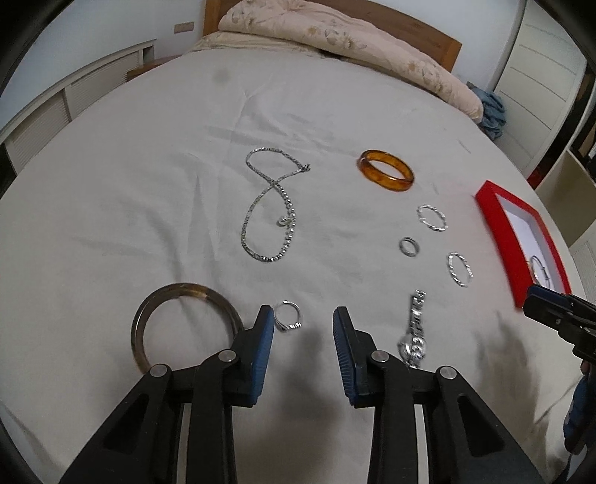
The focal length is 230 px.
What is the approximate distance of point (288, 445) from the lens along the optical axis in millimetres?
99

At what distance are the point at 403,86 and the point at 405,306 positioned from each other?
43.93 inches

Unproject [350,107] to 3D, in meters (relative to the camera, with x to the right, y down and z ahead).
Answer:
(0.095, -0.292, 0.386)

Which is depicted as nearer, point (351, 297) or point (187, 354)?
point (187, 354)

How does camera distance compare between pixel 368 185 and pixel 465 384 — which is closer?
pixel 465 384

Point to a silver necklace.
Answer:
(270, 205)

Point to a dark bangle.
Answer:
(184, 324)

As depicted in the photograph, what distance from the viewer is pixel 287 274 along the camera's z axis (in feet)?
0.530

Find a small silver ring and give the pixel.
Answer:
(288, 315)

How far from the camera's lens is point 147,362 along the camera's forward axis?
4.15 inches

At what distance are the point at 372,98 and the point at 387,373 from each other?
0.629m

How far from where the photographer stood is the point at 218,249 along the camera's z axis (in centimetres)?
16.3

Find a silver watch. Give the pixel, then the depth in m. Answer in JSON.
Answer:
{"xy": [414, 331], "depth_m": 0.152}

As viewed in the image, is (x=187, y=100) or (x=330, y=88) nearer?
(x=187, y=100)

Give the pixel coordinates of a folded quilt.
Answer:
(354,41)

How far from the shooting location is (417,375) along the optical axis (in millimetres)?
65

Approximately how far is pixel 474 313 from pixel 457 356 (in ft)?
0.176

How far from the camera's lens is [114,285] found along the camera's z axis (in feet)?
0.421

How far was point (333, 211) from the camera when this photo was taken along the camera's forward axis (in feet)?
0.672

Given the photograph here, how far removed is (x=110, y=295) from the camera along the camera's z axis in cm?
12.3

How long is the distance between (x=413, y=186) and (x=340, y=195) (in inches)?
4.50

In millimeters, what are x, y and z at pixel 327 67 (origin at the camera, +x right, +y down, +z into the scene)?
(97, -729, 675)
